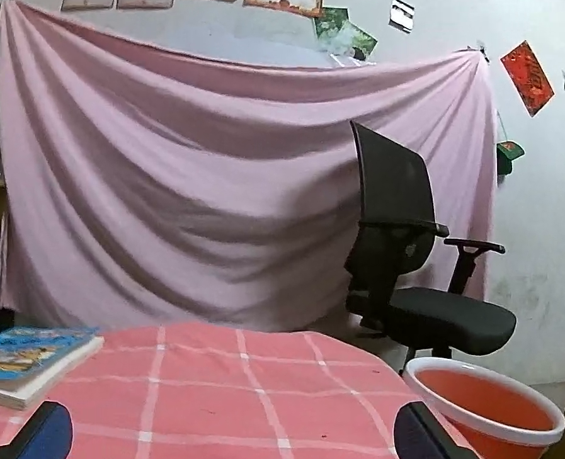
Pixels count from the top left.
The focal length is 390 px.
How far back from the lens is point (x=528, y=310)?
About 66.2 in

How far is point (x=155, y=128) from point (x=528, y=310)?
About 74.2 in

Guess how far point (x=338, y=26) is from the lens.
About 52.5 in

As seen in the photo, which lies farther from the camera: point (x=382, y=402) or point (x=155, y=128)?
Point (x=155, y=128)

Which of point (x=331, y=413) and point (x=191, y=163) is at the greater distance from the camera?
Point (x=191, y=163)

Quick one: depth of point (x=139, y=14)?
About 45.2 in

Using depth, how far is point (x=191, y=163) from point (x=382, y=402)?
About 38.2 in

